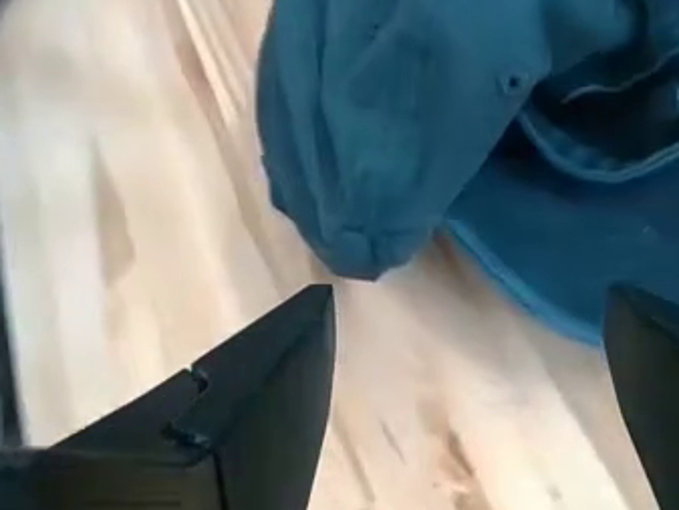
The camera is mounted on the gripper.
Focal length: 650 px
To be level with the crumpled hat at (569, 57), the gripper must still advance 10.5 centimetres.
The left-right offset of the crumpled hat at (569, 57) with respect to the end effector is 3.4 centimetres right.
